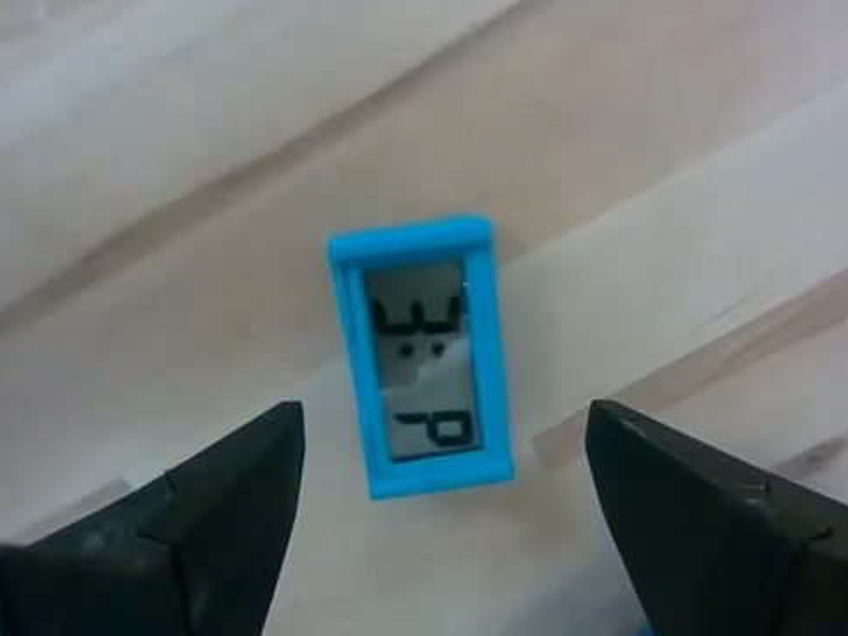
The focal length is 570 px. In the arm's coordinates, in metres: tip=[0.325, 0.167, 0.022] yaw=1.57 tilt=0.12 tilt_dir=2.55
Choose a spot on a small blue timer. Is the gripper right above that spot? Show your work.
Small blue timer: pixel (414, 271)
Where the gripper would land: (434, 381)
Gap right in the image ≈ -0.005 m
Gap up in the image ≈ 0.026 m
Image right, in the arm's axes = (cos(yaw), sin(yaw)) = (cos(1.57), sin(1.57)) = (0.001, 1.000)
Image up, in the arm's axes = (-sin(yaw), cos(yaw)) = (-1.000, 0.001)
Move = gap right × image right + gap up × image up = -0.005 × (0.001, 1.000) + 0.026 × (-1.000, 0.001) = (-0.026, -0.005) m
Target = tip + move = (0.325, 0.167) + (-0.026, -0.005) = (0.299, 0.162) m
Distance to move = √((-0.026)² + (-0.005)²) = 0.026 m
Lined up (within 0.02 m)? 0.026 ≥ 0.02, so no
